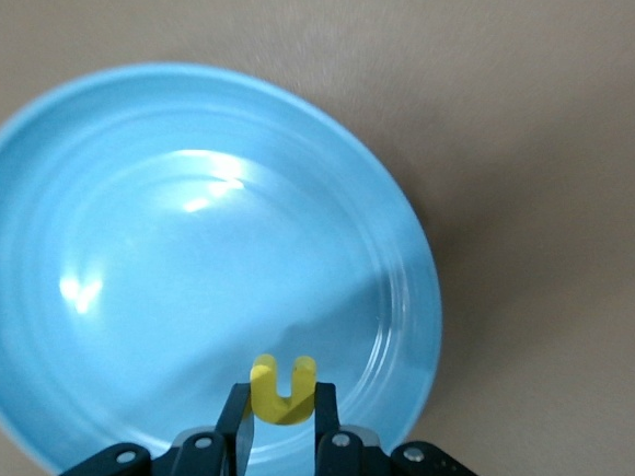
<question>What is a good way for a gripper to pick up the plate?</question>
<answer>Pinch it by its raised rim and lift it slowly.</answer>
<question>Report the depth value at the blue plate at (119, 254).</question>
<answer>approx. 177 millimeters</answer>
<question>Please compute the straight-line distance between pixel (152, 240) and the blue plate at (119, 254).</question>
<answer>approx. 16 millimeters</answer>
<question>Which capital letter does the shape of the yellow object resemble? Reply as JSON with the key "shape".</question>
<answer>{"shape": "U"}</answer>
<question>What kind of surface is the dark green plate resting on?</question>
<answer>The plate is light blue, not dark green, and it rests on a plain brownish surface.</answer>
